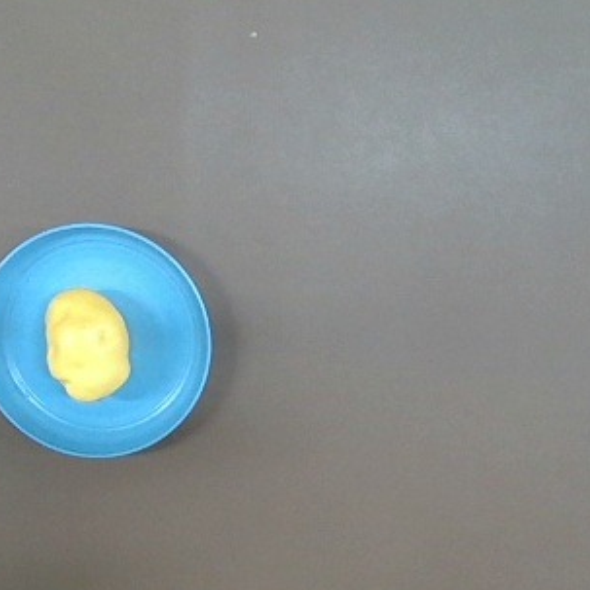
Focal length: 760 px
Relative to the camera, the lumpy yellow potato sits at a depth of 59 cm.
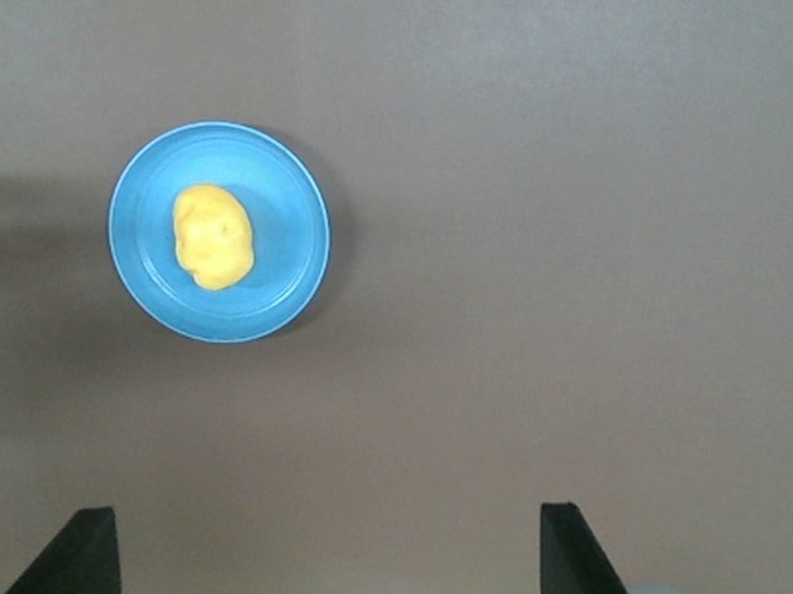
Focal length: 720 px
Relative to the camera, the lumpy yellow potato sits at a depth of 60 cm.
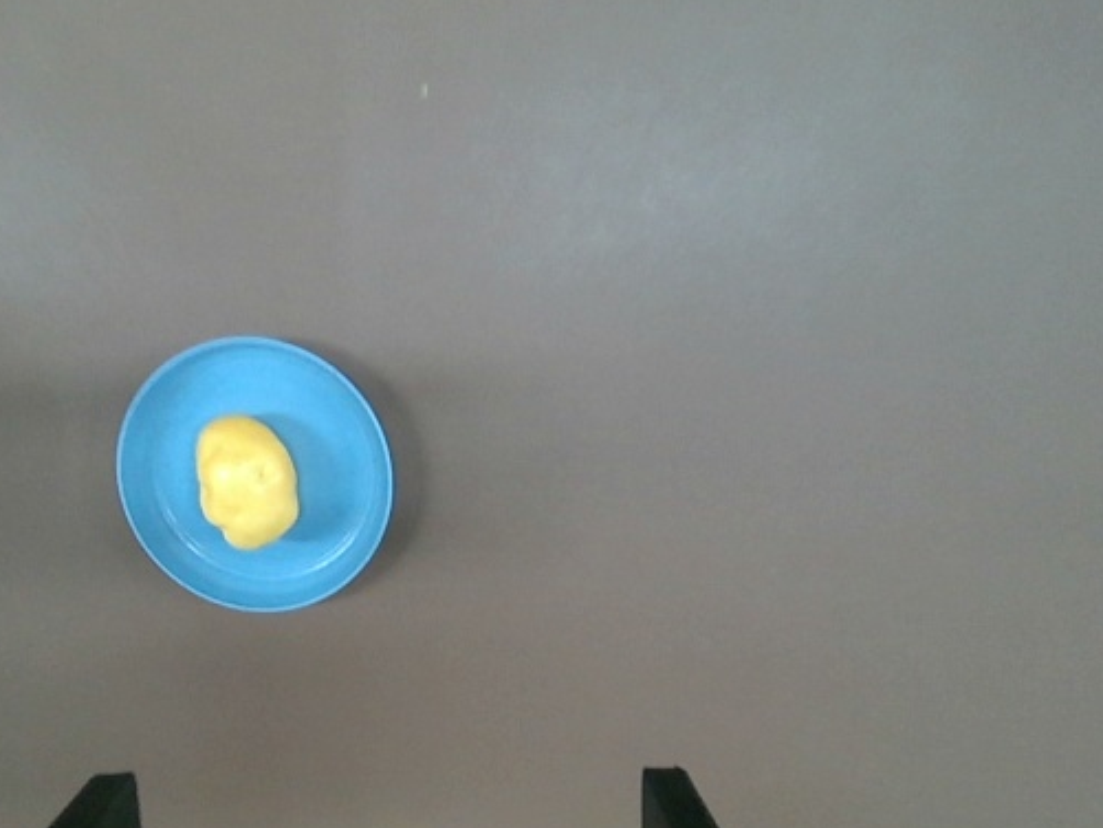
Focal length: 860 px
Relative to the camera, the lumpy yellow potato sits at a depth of 56 cm.
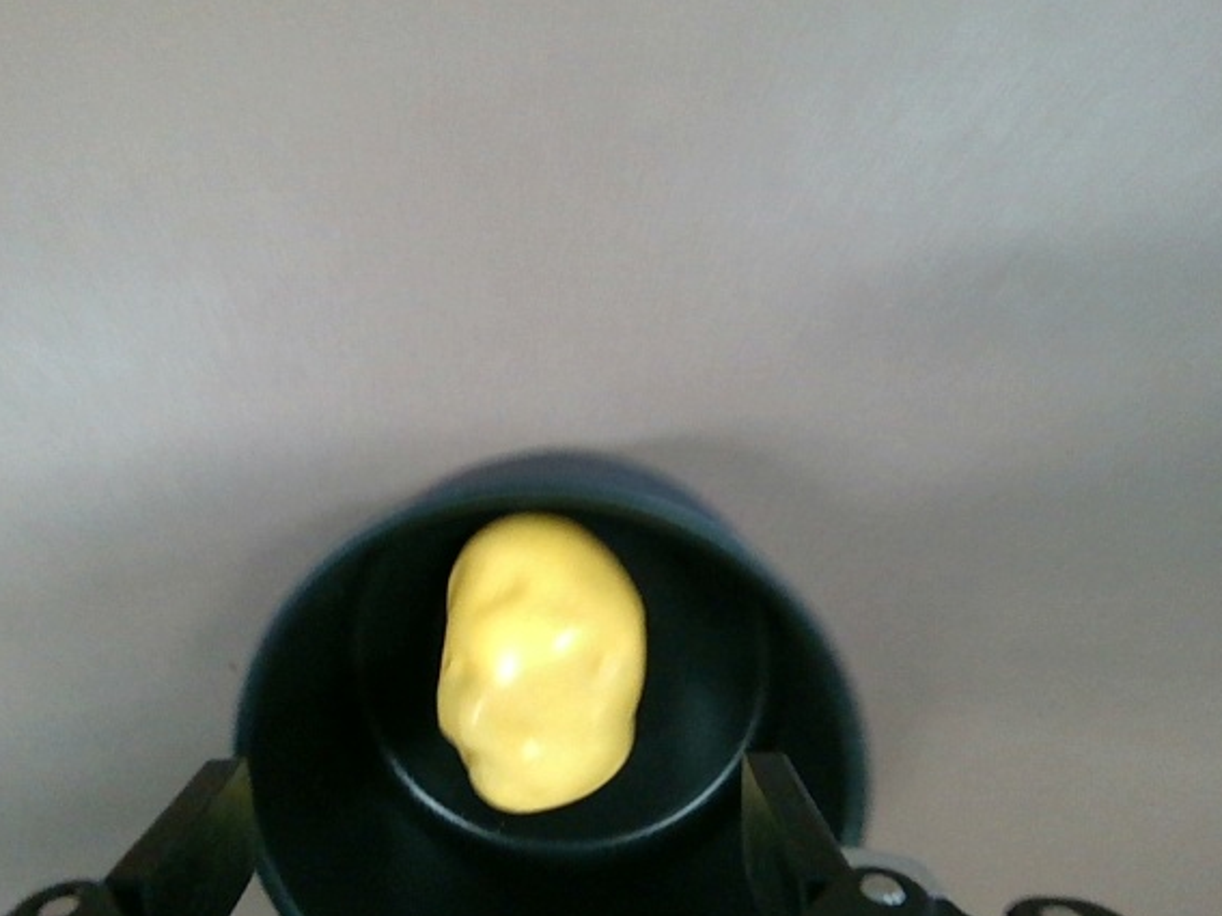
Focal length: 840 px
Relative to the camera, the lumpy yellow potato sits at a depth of 24 cm.
